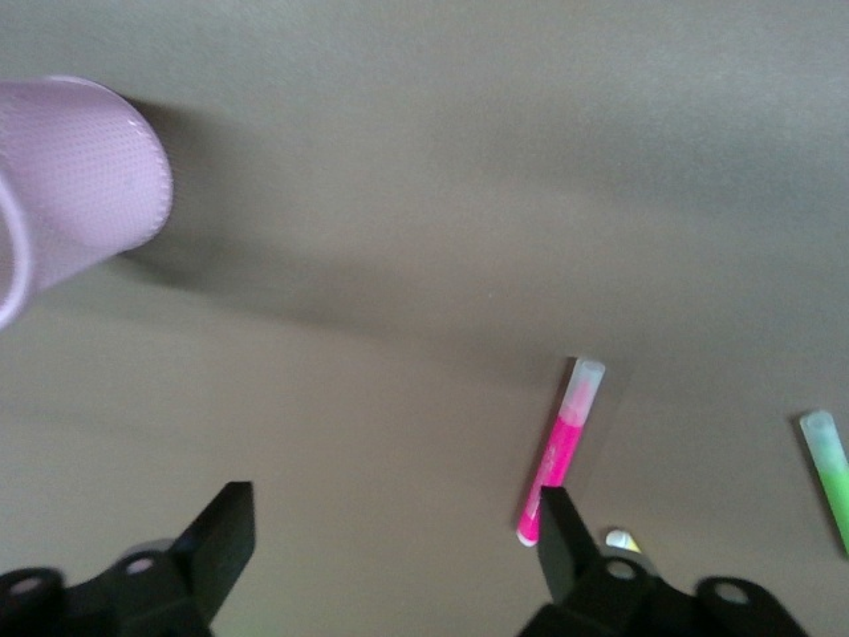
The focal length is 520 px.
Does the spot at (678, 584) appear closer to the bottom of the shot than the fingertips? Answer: yes
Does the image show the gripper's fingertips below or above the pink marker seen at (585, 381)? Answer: below
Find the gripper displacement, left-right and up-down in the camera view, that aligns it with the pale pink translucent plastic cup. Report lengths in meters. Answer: left: 0.118m, up: 0.120m
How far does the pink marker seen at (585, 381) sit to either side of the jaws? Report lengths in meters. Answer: right: 0.093m
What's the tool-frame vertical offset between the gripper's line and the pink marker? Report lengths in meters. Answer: up: 0.022m
